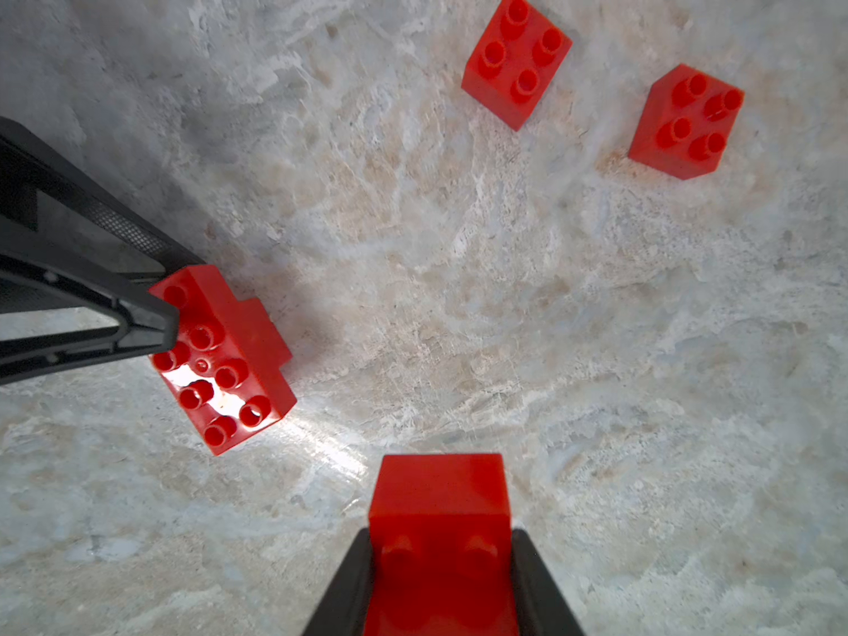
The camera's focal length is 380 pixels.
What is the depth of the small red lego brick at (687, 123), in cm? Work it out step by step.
Real size ≈ 3.6 cm
Edge pixels: (645, 106), (727, 139)
Size in pixels = sqrt((727 - 645)^2 + (139 - 106)^2) = 88 px
Distance = focal length * real size / size in pixels = 380 * 3.6 / 88 = 15.5 cm
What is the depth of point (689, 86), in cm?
15.7
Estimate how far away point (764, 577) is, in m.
0.231
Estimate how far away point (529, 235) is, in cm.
18.2
